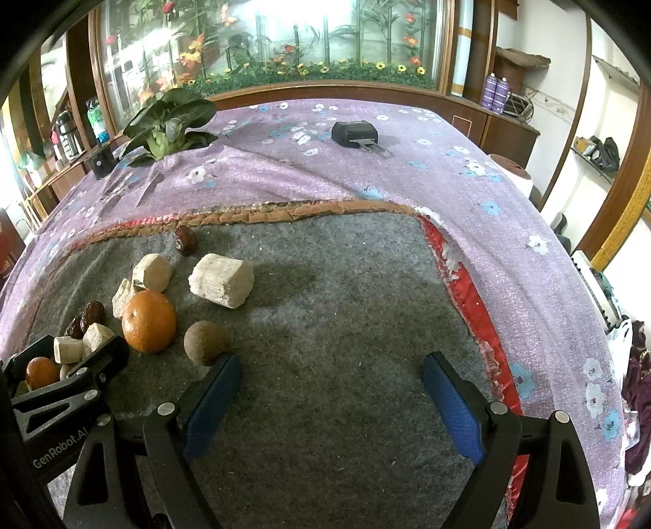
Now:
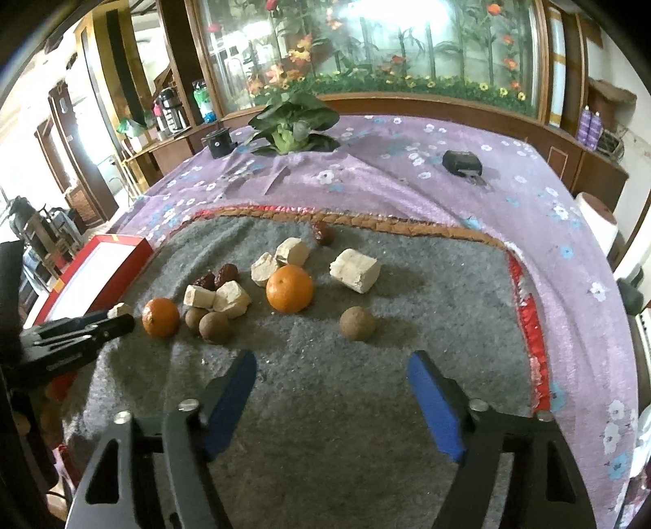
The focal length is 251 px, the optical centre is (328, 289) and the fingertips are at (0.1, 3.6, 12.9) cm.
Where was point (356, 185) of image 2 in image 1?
[231, 177]
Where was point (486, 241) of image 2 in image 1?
[391, 210]
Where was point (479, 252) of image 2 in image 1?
[383, 224]
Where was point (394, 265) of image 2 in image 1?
[274, 262]
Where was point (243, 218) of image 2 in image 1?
[110, 241]
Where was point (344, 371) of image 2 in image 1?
[230, 419]
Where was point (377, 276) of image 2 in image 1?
[253, 281]
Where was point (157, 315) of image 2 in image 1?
[35, 380]
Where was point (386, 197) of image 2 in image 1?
[264, 183]
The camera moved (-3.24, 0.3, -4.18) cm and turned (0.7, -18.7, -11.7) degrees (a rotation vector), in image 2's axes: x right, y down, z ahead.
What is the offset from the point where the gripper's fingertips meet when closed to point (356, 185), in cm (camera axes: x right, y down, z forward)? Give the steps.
Match in image 1: (231, 177)
Lens distortion: too large to triangulate
Depth by eye ≈ 28.3 cm
Right of the camera ≈ 3.4 cm
Down from the camera ≈ -12.5 cm
From the fingertips = (right, down, depth) − fingertips = (3.4, -12.5, 28.3) − (0.1, 3.6, 12.9) = (3.3, -16.1, 15.4) cm
Between the fingers? no
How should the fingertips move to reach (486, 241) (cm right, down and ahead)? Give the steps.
Match in image 1: (391, 210)
Lens distortion: too large to triangulate
Depth by eye ≈ 18.5 cm
Right of the camera ≈ 13.8 cm
Down from the camera ≈ -4.2 cm
From the fingertips = (right, down, depth) − fingertips = (13.8, -4.2, 18.5) − (0.1, 3.6, 12.9) = (13.7, -7.8, 5.6) cm
Between the fingers? no
